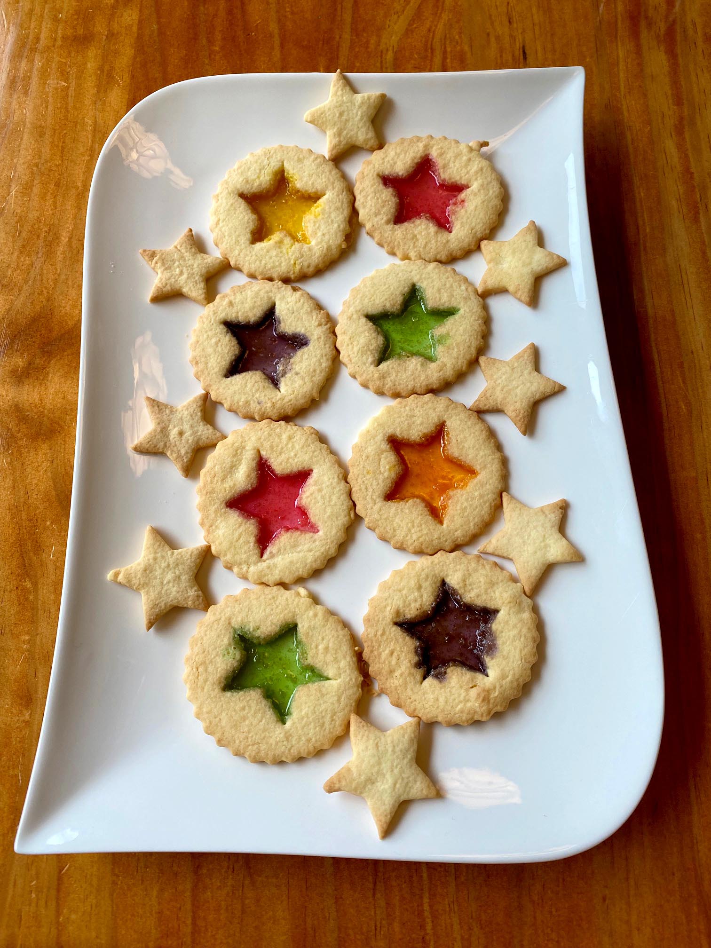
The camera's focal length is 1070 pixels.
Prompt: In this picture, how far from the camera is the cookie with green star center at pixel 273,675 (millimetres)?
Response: 417 millimeters

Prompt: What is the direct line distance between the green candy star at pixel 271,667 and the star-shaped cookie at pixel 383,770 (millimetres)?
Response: 59 millimeters

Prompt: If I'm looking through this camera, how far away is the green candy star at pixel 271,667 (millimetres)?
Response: 418 millimeters

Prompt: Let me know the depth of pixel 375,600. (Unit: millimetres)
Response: 420 millimeters

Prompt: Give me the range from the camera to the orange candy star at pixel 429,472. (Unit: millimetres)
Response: 436 millimeters

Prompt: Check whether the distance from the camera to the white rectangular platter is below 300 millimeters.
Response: No

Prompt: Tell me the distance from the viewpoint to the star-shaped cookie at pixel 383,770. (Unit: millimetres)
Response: 402 millimeters

